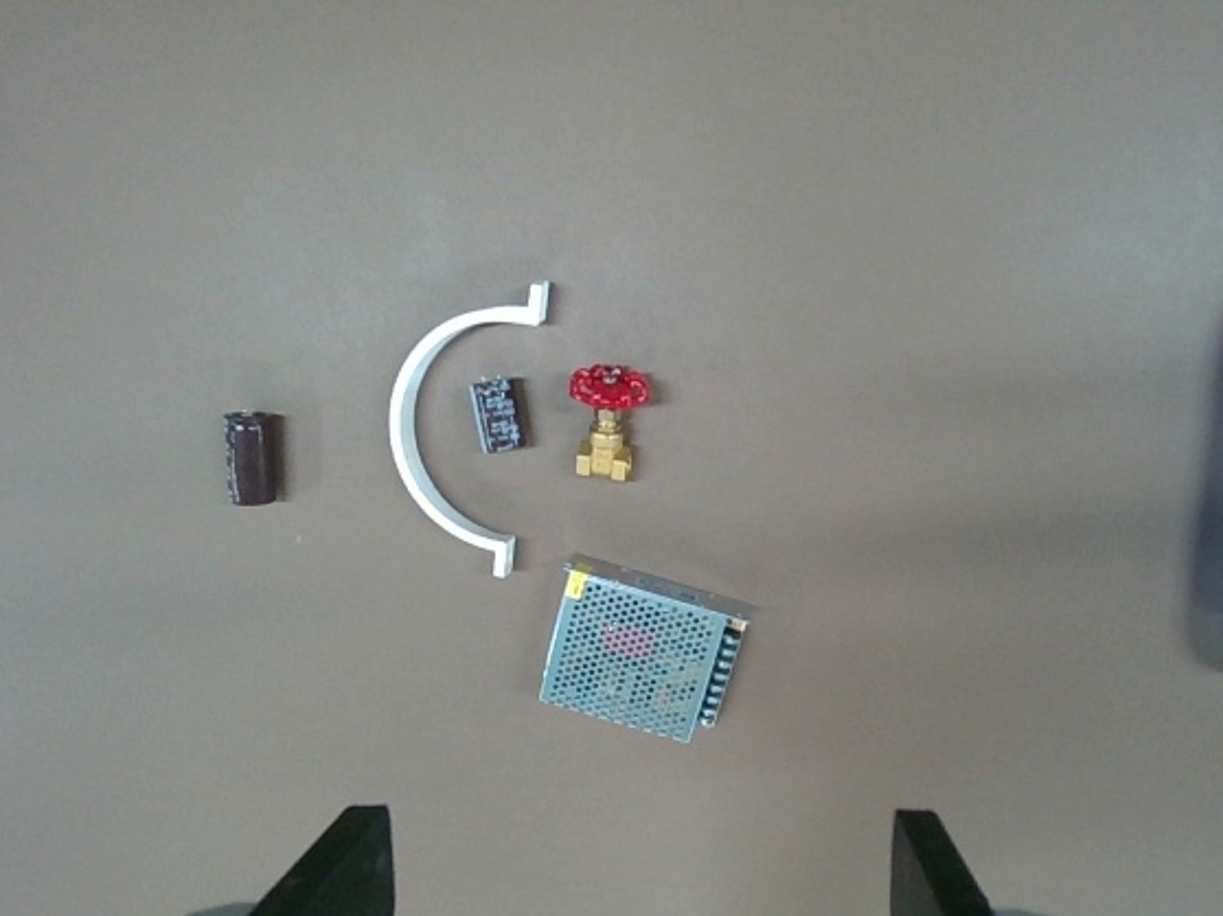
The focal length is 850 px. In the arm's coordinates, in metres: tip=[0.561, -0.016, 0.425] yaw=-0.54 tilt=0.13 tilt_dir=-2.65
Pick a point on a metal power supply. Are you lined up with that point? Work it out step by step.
Metal power supply: pixel (643, 651)
Where the gripper would land: (721, 500)
Gap right in the image ≈ -0.053 m
Gap up in the image ≈ -0.098 m
Image right, in the arm's axes = (cos(yaw), sin(yaw)) = (cos(-0.54), sin(-0.54)) = (0.858, -0.514)
Image up, in the arm's axes = (-sin(yaw), cos(yaw)) = (0.514, 0.858)
Move = gap right · image right + gap up · image up = -0.053 · (0.858, -0.514) + (-0.098) · (0.514, 0.858) = (-0.096, -0.057) m
New position = tip + move = (0.561, -0.016) + (-0.096, -0.057) = (0.465, -0.073) m
Length of the move = √((-0.096)² + (-0.057)²) = 0.112 m
Lined up (within 0.02 m)? 0.112 ≥ 0.02, so no
